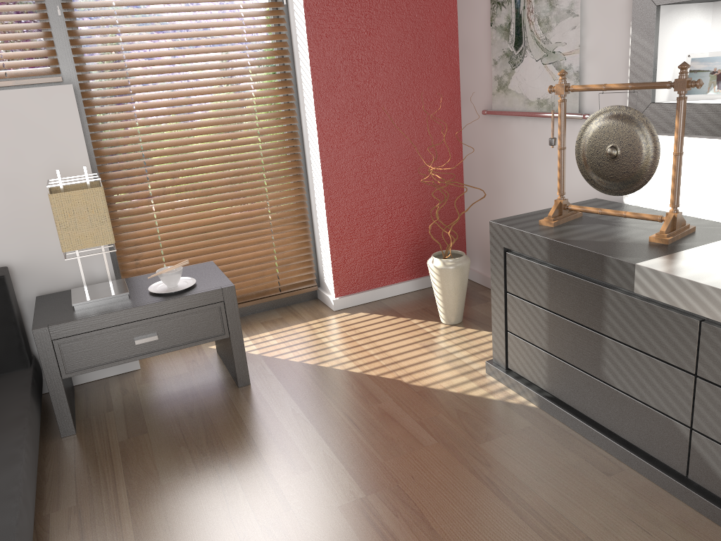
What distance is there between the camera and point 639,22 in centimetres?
212

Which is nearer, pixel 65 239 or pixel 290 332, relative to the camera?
pixel 65 239

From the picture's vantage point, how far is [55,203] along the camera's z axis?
7.13 feet

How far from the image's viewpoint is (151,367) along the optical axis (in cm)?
274

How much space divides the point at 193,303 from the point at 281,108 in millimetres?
1157

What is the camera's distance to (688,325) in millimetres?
1542

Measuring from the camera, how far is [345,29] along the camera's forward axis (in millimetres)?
2858

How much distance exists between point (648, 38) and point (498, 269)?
0.92m

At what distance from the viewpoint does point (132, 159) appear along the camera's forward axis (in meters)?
2.77

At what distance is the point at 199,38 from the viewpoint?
283 cm

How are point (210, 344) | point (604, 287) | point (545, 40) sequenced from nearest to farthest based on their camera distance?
1. point (604, 287)
2. point (545, 40)
3. point (210, 344)

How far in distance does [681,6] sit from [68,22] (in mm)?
2325

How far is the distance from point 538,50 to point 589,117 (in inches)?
30.1

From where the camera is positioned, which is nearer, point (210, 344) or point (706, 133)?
point (706, 133)

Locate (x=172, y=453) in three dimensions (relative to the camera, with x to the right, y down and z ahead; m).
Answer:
(-0.63, 0.61, 2.08)

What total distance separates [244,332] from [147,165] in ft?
2.93

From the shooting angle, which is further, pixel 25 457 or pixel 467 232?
pixel 467 232

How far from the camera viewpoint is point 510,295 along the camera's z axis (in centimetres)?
220

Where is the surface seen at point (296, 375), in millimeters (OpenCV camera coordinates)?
(-259, 428, 2537)

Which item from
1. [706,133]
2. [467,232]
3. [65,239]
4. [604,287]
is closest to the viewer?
[604,287]

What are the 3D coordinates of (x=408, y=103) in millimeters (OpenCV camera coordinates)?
(235, -822, 3083)

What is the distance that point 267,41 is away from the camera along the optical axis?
117 inches

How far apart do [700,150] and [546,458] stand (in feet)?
3.66
